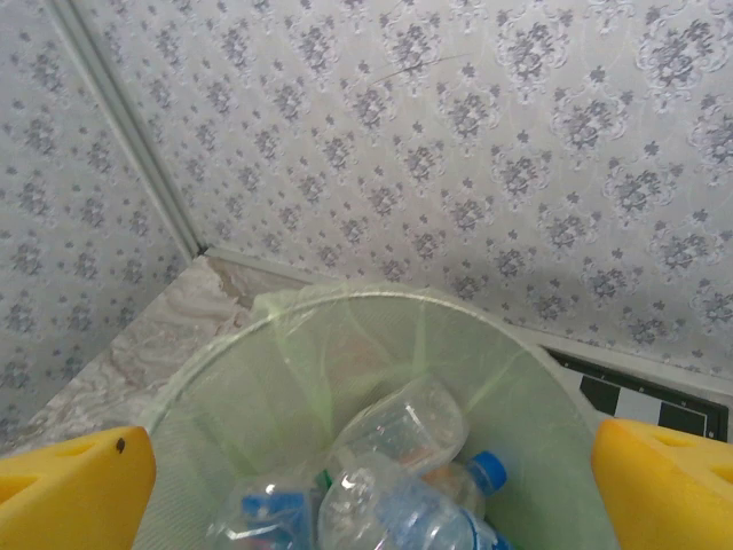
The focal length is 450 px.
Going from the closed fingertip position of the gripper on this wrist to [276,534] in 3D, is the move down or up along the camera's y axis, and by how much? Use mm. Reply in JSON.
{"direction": "down", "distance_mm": 108}

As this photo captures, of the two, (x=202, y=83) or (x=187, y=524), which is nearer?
(x=187, y=524)

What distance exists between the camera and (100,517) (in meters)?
0.077

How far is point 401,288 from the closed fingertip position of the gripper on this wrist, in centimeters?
22.3

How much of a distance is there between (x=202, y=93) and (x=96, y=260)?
33.3 cm

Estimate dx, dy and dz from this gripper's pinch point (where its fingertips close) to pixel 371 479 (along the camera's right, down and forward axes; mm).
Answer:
(1, 85, 170)

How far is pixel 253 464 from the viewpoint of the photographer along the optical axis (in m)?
0.352

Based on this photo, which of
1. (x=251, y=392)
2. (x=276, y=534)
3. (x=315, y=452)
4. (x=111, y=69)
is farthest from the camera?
(x=111, y=69)

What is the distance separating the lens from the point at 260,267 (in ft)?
2.648

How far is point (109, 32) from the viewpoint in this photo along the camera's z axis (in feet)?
2.036

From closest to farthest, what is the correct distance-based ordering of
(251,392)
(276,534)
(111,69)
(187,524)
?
(276,534)
(187,524)
(251,392)
(111,69)

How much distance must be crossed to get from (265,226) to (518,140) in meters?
0.451

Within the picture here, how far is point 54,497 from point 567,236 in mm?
531

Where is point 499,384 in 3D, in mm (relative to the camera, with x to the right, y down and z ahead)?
(89, 73, 301)

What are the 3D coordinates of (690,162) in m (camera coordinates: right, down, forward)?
(0.293, -0.103, 0.403)

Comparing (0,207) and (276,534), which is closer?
(276,534)

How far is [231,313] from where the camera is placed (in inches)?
28.55

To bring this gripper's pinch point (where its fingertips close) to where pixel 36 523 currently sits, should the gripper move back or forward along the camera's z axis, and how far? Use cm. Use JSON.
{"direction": "back", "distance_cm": 3.0}

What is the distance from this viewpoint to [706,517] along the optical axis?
0.210ft

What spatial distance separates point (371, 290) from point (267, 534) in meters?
0.161

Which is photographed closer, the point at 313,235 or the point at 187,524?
the point at 187,524

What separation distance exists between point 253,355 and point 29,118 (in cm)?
54.5

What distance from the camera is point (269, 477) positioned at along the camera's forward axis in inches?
11.09

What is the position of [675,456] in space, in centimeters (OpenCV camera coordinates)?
(5.0, 2.9, 7.2)

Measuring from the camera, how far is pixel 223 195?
757 mm

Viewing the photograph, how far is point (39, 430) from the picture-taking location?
24.22 inches

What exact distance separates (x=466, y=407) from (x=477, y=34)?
0.333 meters
